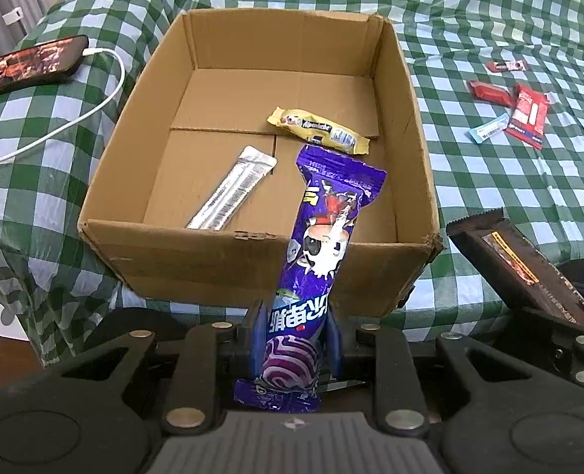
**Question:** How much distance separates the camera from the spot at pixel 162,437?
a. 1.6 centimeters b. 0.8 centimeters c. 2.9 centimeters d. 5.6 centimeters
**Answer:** d.

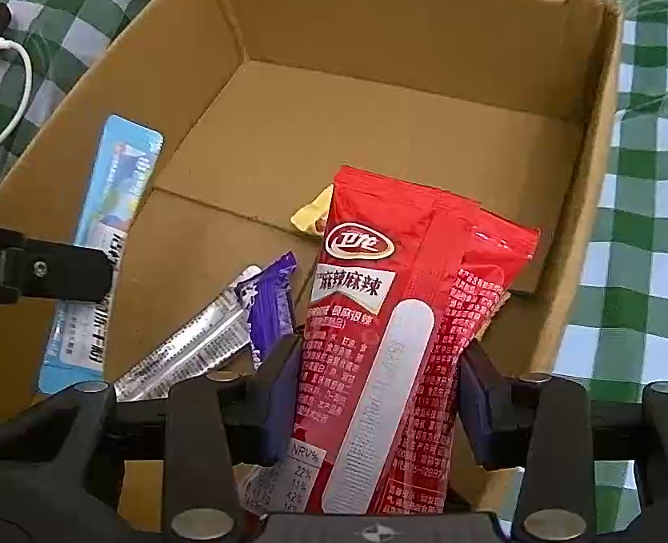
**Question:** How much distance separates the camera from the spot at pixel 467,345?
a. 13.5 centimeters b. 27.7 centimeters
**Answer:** a.

